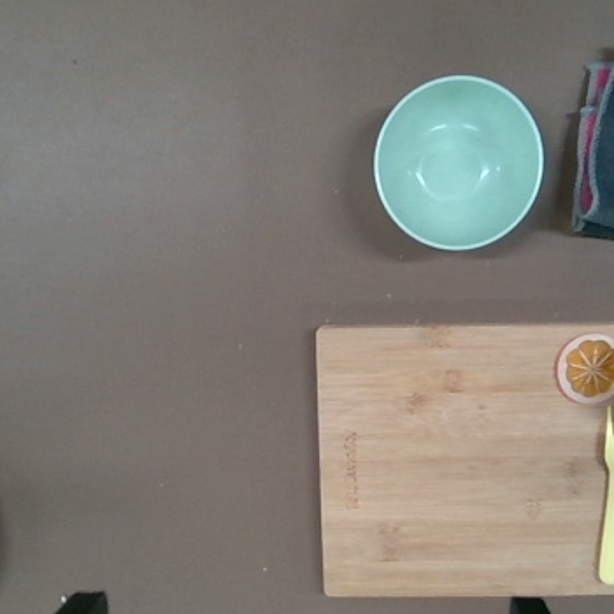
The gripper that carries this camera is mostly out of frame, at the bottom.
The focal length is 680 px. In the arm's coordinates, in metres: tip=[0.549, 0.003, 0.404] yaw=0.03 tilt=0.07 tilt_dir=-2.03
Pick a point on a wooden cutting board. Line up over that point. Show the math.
Wooden cutting board: at (464, 472)
Spot straight below the gripper: (357, 354)
Gap right in the image ≈ 0.088 m
Gap up in the image ≈ -0.102 m
Image right, in the arm's axes = (cos(yaw), sin(yaw)) = (cos(0.03), sin(0.03)) = (1.000, 0.030)
Image up, in the arm's axes = (-sin(yaw), cos(yaw)) = (-0.030, 1.000)
Move = gap right · image right + gap up · image up = 0.088 · (1.000, 0.030) + (-0.102) · (-0.030, 1.000) = (0.091, -0.099) m
New position = tip + move = (0.549, 0.003) + (0.091, -0.099) = (0.640, -0.096) m
Distance to move = √(0.091² + (-0.099)²) = 0.134 m
Already lined up (within 0.02 m)? 0.134 ≥ 0.02, so no
